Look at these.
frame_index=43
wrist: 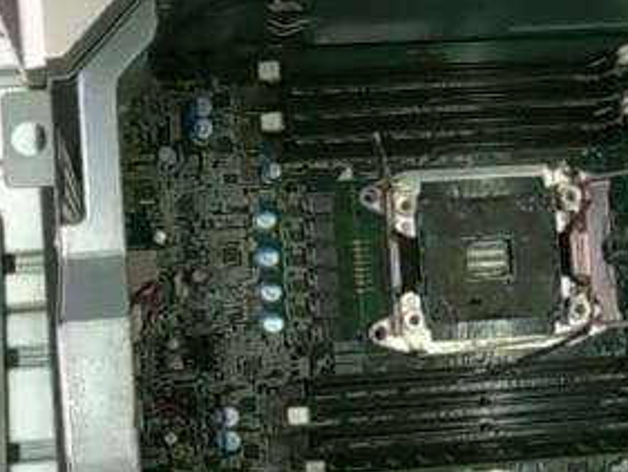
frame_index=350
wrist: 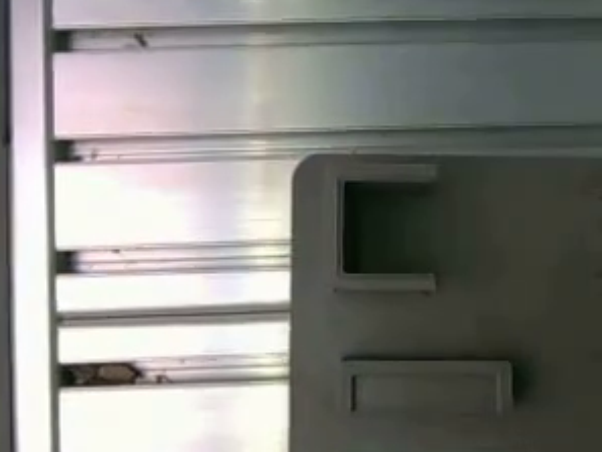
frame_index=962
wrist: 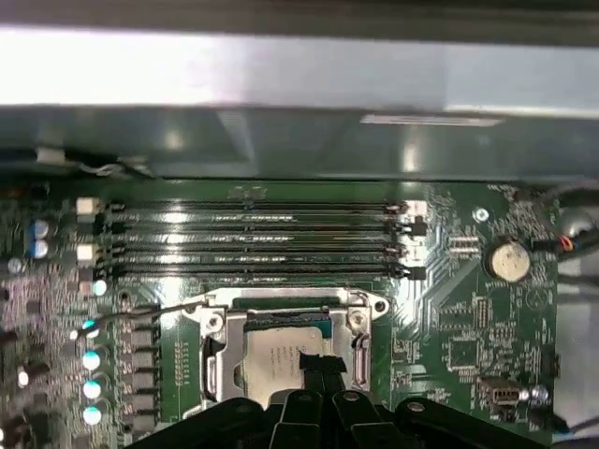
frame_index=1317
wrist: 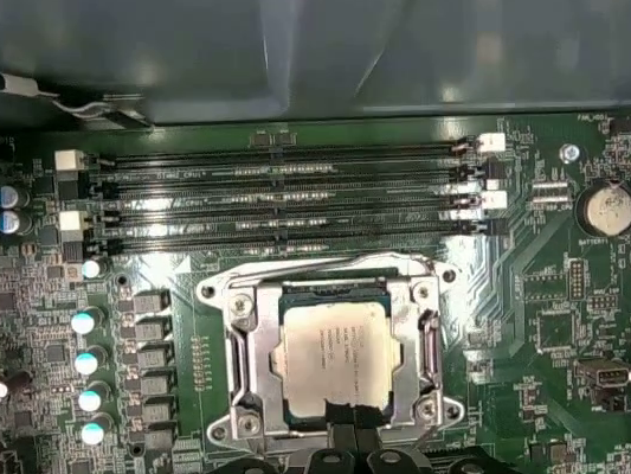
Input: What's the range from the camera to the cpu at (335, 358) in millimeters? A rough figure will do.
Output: Approx. 178 mm
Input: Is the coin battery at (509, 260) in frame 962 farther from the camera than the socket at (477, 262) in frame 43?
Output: No
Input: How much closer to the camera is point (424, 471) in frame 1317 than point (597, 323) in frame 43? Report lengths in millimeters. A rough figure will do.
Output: 275 mm
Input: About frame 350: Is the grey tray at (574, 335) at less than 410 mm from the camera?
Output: Yes
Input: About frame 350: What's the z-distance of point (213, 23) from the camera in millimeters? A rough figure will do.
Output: Approx. 298 mm
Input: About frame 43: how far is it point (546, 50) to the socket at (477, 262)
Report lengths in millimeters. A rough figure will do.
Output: Approx. 95 mm
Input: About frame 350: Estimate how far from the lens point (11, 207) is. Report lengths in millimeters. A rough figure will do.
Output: Approx. 300 mm
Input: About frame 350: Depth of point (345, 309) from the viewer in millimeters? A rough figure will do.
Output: Approx. 279 mm
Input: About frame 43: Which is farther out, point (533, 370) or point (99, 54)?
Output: Point (533, 370)
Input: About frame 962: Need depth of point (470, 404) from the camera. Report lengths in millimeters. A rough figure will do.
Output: Approx. 195 mm
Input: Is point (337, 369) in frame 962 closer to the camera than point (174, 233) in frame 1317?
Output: Yes
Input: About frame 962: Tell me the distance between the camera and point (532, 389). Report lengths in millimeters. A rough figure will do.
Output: Approx. 197 mm
